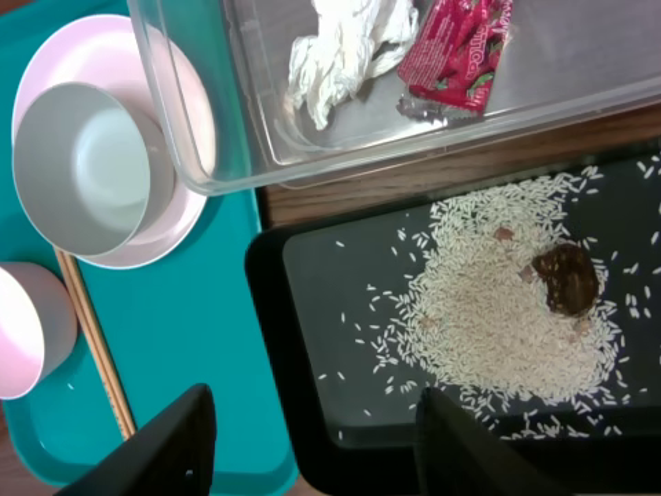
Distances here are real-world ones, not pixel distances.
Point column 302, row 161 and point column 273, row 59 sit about 7 centimetres from each other.
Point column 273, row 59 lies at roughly 30 centimetres from the camera.
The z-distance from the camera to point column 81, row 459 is 42 centimetres.
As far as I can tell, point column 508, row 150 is 27 centimetres from the camera.
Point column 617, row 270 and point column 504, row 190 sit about 8 centimetres from each other.
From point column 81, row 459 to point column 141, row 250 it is 23 centimetres.
